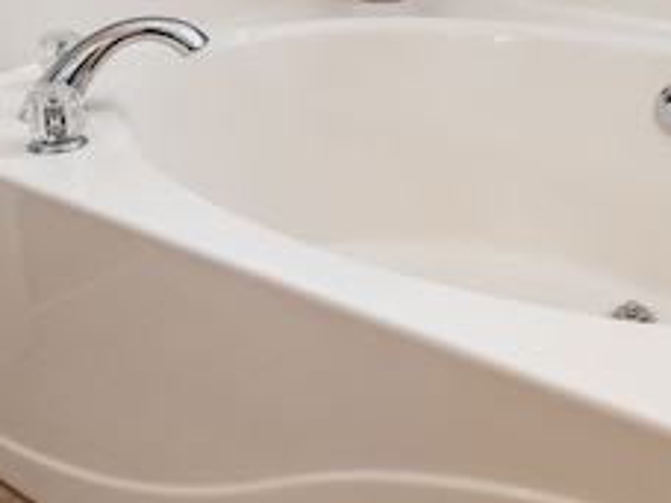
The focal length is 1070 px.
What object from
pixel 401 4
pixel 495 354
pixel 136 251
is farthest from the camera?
pixel 401 4

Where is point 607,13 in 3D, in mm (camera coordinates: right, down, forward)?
(480, -422, 1834)

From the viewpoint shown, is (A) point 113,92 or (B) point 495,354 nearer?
(B) point 495,354

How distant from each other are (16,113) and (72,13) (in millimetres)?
267

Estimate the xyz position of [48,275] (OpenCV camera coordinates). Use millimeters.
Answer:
(-328, 21, 1386)

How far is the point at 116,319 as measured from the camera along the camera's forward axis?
1.31 m

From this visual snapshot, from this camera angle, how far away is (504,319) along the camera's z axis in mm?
934

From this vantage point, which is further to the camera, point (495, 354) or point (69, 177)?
point (69, 177)

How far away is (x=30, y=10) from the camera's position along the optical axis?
1736 mm

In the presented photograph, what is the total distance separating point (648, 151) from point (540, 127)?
216 millimetres

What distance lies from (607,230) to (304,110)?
0.57 metres

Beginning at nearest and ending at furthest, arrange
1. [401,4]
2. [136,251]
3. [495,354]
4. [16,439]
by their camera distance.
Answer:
[495,354] < [136,251] < [16,439] < [401,4]

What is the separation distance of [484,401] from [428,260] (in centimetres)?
103

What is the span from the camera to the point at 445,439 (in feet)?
3.14

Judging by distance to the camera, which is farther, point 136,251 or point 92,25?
point 92,25

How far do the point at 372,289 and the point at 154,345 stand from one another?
0.34 meters

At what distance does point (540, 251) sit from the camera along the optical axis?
6.11 feet

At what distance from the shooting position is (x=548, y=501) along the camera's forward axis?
89 cm

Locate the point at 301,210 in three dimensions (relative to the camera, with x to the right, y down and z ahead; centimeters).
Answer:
(-5, -7, 191)

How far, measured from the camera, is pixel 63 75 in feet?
4.79

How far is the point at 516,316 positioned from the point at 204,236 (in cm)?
37

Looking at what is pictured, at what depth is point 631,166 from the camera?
1707mm

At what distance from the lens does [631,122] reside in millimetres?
1688
